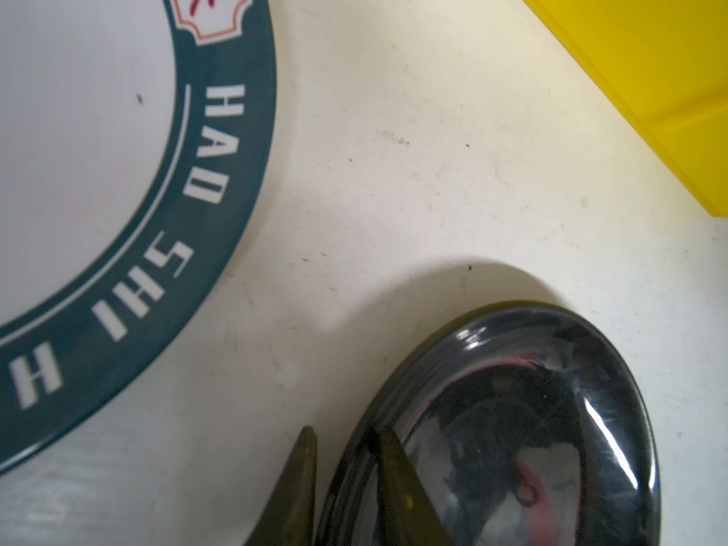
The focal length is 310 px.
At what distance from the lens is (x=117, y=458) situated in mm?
74

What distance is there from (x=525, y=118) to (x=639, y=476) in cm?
14.8

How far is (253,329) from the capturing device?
8.9cm

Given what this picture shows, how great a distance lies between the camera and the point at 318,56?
9.8cm

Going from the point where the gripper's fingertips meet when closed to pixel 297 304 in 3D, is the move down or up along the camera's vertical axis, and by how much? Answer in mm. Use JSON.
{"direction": "up", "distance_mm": 40}

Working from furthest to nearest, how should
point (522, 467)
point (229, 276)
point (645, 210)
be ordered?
point (645, 210) > point (522, 467) > point (229, 276)

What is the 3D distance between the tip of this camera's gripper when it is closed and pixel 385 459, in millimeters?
19

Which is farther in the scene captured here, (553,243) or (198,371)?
(553,243)

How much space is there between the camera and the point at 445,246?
11.7 centimetres

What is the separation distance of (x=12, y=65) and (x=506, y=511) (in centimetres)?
18.7

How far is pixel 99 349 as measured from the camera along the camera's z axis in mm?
67

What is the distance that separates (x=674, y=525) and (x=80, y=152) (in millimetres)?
295

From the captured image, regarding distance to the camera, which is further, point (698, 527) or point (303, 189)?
point (698, 527)

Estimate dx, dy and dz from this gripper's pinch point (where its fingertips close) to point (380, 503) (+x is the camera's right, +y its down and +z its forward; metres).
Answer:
(0.011, 0.009, -0.010)

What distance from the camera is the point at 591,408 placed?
0.432 feet

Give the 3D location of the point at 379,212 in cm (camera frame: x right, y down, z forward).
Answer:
(0.5, -2.0, 10.6)

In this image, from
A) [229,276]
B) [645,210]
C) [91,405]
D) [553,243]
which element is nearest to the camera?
[91,405]

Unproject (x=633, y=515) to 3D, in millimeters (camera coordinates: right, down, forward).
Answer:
(110, 93, 135)

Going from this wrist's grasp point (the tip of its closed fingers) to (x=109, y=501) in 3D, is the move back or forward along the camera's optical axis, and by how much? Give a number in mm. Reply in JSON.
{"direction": "back", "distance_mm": 21}

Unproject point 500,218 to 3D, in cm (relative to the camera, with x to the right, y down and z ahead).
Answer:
(5.5, -2.1, 12.9)

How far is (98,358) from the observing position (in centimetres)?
6.6

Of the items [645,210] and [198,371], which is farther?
[645,210]

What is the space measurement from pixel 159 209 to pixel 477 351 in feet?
0.34

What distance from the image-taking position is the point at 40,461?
0.223 ft

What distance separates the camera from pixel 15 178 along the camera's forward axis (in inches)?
2.50

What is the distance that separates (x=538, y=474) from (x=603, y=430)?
0.04 m

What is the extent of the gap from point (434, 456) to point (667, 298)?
0.538 ft
